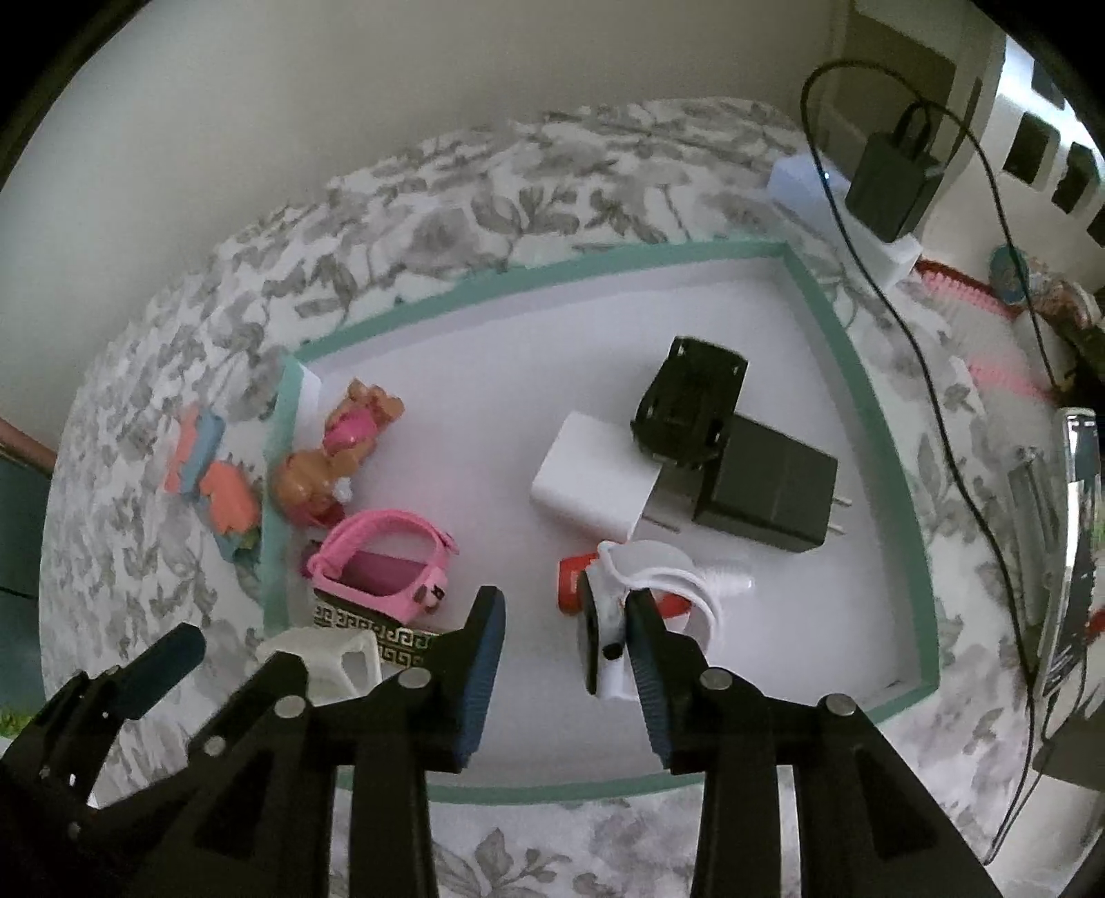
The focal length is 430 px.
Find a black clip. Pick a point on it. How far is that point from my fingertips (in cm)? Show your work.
Where the fingertips would meet: at (564, 604), depth ≈ 12.9 cm
Black clip: at (690, 400), depth ≈ 15.3 cm
Forward = object depth - fingertip depth = 15.3 - 12.9 = 2.4 cm
Right of the fingertips ≈ 4.8 cm
Down from the fingertips ≈ -6.9 cm
Total distance = √(forward² + right² + down²) = √(2.4² + 4.8² + (-6.9)²) = 8.7 cm
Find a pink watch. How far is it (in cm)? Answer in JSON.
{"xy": [387, 560], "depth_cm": 18.1}
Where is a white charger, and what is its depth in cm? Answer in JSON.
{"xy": [593, 476], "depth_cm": 15.7}
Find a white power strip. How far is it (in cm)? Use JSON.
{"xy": [811, 205], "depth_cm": 20.4}
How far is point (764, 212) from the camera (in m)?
0.223
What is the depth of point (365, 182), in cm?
31.3
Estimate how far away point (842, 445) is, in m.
0.170
